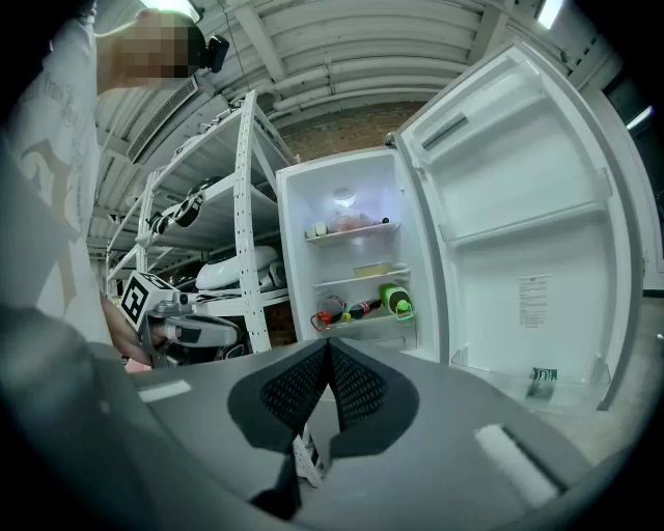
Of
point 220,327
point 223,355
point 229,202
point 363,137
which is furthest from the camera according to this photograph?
point 363,137

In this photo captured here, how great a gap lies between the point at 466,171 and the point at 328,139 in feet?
3.969

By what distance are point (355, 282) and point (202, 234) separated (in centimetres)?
96.3

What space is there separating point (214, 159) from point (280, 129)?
0.865 metres

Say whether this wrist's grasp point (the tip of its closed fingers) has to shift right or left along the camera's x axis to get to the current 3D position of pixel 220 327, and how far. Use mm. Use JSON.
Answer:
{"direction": "left", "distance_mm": 136}

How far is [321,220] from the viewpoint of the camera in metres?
0.854

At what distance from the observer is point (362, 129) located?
3.462ft

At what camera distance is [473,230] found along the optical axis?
0.267 m

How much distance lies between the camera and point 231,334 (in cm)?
17.6

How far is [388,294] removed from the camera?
603 mm

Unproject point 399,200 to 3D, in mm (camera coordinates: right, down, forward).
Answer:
(268, -242, 559)

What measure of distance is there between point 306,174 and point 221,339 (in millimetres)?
579

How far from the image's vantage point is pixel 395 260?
2.548ft

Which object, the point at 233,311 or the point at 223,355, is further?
the point at 223,355

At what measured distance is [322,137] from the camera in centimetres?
111.4

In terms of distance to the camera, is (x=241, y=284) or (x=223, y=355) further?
(x=223, y=355)

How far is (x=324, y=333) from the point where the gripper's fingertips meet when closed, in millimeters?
543

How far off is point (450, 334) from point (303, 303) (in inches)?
18.06

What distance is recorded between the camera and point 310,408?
0.076 meters

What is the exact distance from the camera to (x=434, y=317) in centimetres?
43.4

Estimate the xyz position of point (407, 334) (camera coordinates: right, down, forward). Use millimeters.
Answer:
(297, 280, 546)

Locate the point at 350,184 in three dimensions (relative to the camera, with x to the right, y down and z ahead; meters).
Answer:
(0.084, -0.345, 0.643)

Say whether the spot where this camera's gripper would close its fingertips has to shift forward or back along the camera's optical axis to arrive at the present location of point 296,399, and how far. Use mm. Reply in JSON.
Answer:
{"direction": "back", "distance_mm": 42}

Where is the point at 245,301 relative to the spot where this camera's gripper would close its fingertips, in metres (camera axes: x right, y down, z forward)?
(-0.240, 0.058, 0.307)

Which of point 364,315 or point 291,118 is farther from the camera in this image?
point 291,118

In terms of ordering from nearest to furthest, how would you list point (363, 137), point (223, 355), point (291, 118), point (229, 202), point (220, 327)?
point (220, 327), point (229, 202), point (223, 355), point (363, 137), point (291, 118)

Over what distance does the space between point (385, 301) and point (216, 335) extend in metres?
0.625
